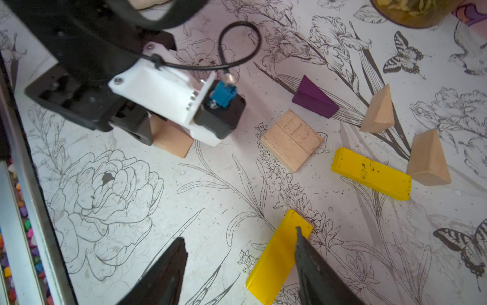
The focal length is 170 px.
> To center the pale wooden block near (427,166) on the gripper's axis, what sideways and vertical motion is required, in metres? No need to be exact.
The gripper should go 0.22 metres right and 0.02 metres down.
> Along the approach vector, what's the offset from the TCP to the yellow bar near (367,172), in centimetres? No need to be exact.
Approximately 12 centimetres.
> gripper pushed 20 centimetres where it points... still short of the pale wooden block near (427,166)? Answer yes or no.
No
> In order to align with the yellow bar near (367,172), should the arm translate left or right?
The yellow bar near (367,172)? right.
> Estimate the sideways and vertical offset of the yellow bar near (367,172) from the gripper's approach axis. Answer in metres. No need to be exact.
Aligning the claw with the yellow bar near (367,172) in the tool frame takes 0.16 metres right and 0.03 metres down.
